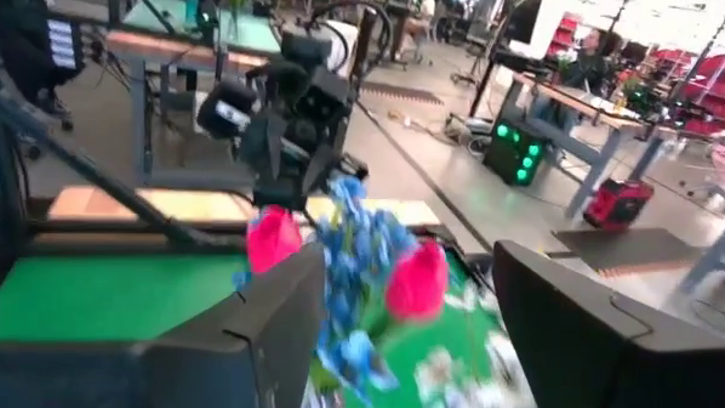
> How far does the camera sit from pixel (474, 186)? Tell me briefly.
3.46 meters, roughly.
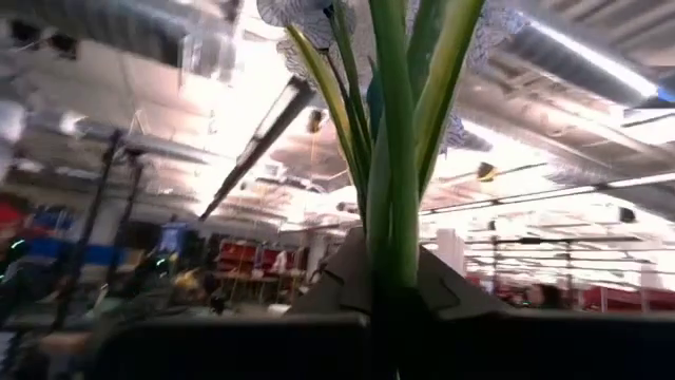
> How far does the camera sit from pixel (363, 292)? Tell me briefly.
0.07 meters, roughly.
